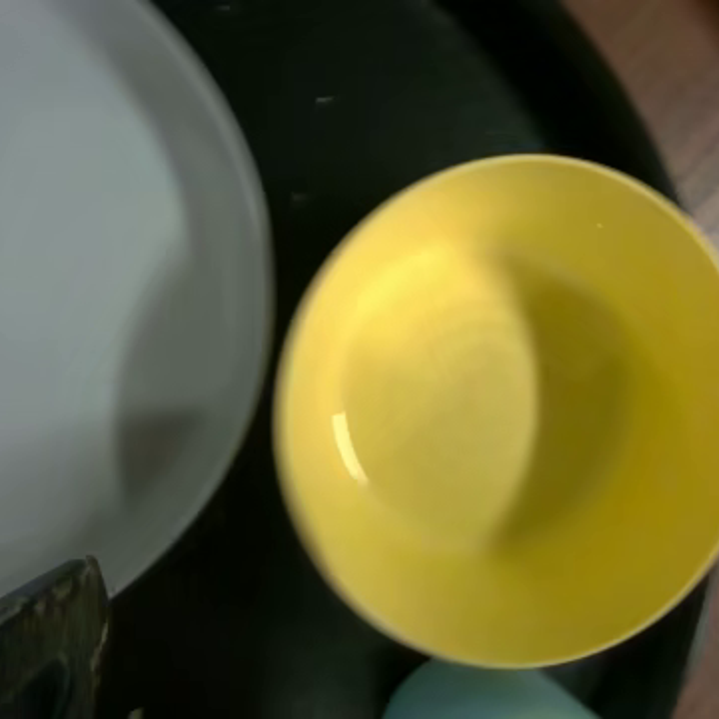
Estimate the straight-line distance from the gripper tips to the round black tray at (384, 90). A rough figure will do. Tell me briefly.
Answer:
My estimate: 6 inches.
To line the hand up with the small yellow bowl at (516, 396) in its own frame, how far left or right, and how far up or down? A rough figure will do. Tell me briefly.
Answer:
Go 1 inch right and 1 inch down.
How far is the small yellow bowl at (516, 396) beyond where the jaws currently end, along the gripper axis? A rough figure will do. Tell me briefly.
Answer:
4 inches.
